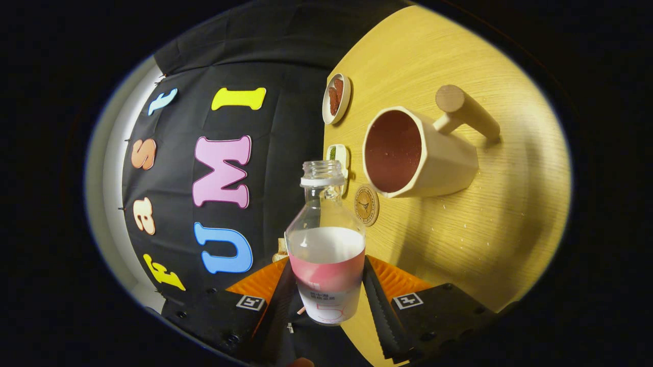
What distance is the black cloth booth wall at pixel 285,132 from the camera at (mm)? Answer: 713 millimeters
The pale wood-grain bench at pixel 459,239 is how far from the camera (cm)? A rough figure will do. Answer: 15 centimeters
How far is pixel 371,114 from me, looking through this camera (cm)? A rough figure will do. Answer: 36 centimeters
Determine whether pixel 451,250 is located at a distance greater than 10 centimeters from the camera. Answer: yes
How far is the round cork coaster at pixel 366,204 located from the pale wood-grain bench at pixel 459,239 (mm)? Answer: 223 millimeters
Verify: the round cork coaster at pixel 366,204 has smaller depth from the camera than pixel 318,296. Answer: no
